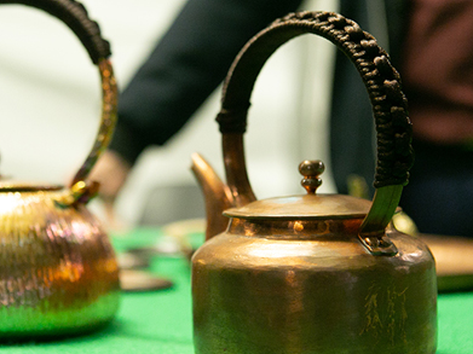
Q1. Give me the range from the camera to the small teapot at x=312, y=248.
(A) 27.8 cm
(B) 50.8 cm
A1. (B) 50.8 cm

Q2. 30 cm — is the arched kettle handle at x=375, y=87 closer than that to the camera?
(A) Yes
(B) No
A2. (B) No

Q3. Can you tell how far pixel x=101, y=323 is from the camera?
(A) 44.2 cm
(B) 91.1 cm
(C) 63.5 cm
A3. (C) 63.5 cm

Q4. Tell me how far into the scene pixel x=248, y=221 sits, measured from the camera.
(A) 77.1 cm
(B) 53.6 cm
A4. (B) 53.6 cm

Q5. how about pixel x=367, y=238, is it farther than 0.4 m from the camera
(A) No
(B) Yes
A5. (B) Yes

